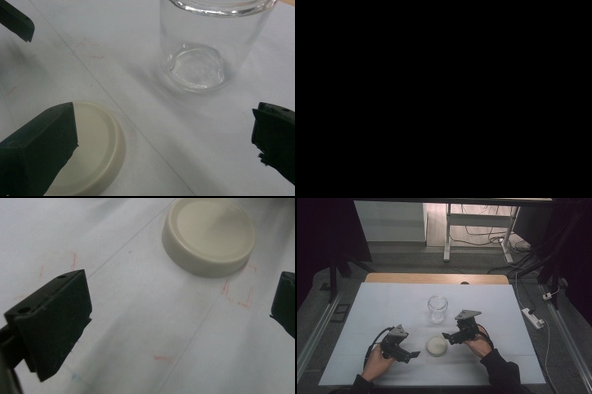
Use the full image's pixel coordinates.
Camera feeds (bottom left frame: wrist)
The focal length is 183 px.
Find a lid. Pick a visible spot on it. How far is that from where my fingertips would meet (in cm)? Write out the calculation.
Where the fingertips would meet: at (178, 285), depth ~ 10.8 cm
Lid: at (209, 232), depth ~ 15.6 cm
Forward = object depth - fingertip depth = 15.6 - 10.8 = 4.8 cm
Right of the fingertips ~ 2.9 cm
Down from the fingertips ~ -4.8 cm
Total distance = sqrt(forward**2 + right**2 + down**2) = sqrt(4.8**2 + 2.9**2 + (-4.8)**2) = 7.4 cm
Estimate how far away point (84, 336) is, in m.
0.124
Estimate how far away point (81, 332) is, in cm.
7.5
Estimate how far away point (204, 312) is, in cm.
14.6
